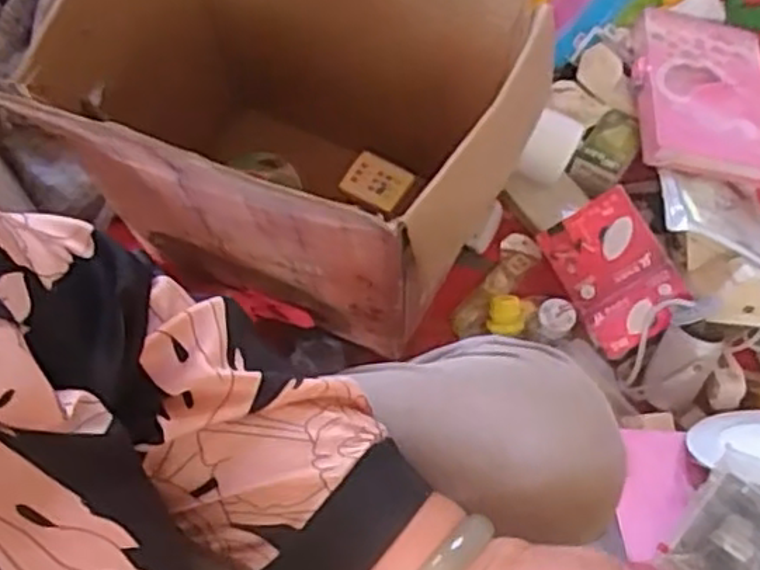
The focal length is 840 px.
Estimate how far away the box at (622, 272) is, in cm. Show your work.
Edges: (571, 213), (654, 337)
True span ≈ 15.4 cm
Span in the image = sqrt((654 - 571)^2 + (337 - 213)^2) = 149 px
Depth = focal length * true span / span in the image = 840 * 15.4 / 149 = 86.8 cm
